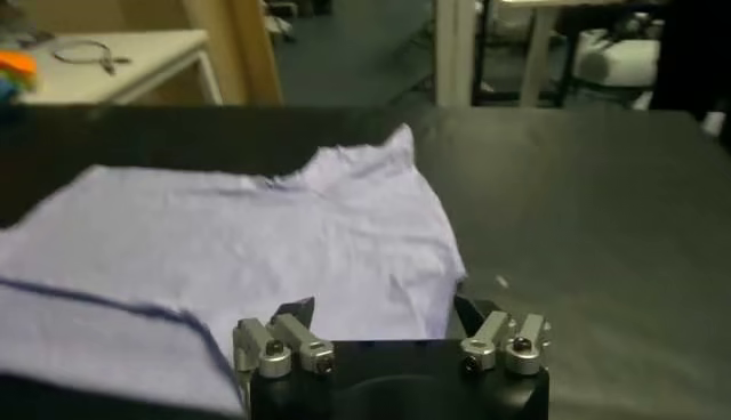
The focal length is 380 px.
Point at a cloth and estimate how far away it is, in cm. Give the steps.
Position in the image: (209, 245)
Edge pixels: (29, 284), (450, 227)
Span in pixels = √((450 − 29)² + (284 − 227)²) = 425 px
True span ≈ 45.9 cm
Depth = focal length × true span / span in pixels = 380 × 45.9 / 425 = 41.0 cm
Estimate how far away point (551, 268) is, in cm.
37.0
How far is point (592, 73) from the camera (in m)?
2.39
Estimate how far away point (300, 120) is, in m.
0.66
